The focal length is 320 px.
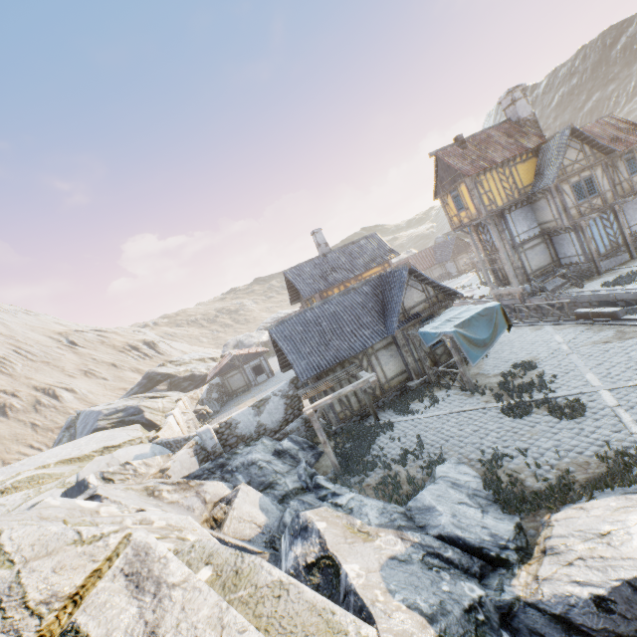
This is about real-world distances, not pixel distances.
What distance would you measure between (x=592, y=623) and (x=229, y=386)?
35.6 metres

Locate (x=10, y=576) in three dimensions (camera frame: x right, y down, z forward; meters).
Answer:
(-3.57, 2.99, 3.69)

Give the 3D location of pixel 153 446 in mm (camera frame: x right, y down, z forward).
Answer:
(-9576, 7435, 18516)

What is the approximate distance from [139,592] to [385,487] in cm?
872

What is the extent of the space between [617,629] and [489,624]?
183 centimetres

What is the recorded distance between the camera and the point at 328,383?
1461cm

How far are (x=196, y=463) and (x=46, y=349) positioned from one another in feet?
229

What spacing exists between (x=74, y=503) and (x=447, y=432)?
11.7 m

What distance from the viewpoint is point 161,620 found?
3.69m

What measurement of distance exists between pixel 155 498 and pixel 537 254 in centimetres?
2785

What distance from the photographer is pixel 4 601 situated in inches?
137

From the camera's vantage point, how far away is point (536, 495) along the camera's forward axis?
7.98 m

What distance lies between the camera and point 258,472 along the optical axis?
41.9 feet

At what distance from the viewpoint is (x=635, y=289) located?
55.7ft

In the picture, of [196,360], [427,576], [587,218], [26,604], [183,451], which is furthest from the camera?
[196,360]

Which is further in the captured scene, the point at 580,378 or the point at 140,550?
the point at 580,378

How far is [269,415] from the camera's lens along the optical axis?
1798cm

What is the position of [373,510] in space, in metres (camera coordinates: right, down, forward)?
(1.46, 5.05, 8.40)

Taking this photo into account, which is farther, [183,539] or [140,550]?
[183,539]

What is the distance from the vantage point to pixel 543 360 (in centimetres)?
1431

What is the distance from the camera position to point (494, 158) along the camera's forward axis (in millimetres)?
22594

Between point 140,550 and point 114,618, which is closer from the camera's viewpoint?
point 114,618

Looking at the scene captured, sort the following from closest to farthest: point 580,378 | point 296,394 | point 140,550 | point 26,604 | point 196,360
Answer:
point 26,604
point 140,550
point 580,378
point 296,394
point 196,360
